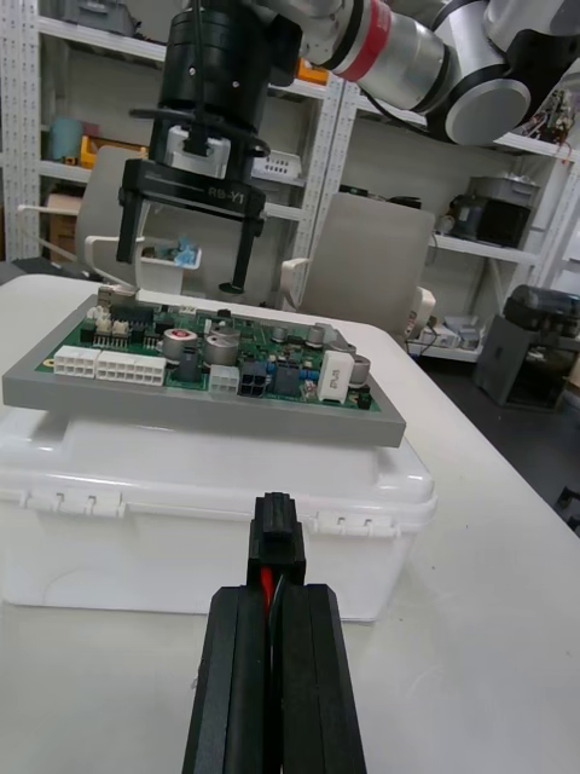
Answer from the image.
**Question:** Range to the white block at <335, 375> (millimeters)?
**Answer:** 249 millimeters

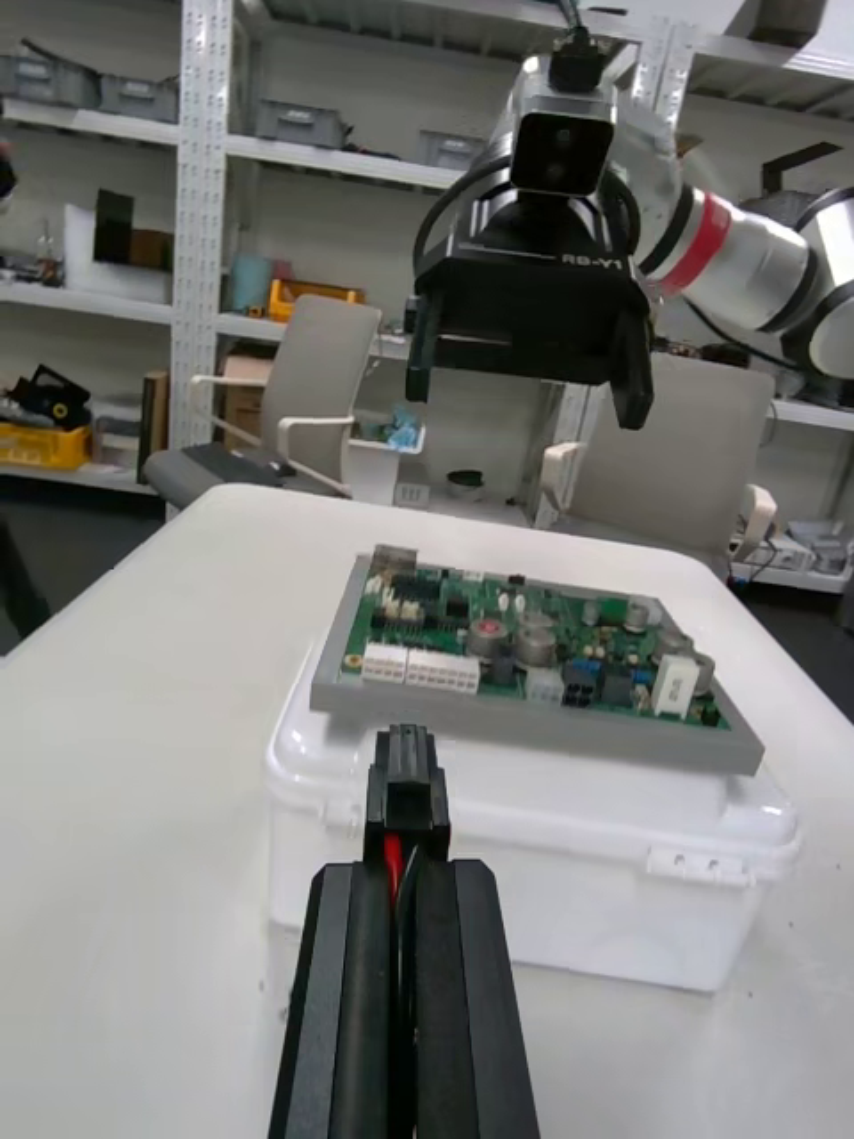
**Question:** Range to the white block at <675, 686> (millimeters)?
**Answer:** 306 millimeters

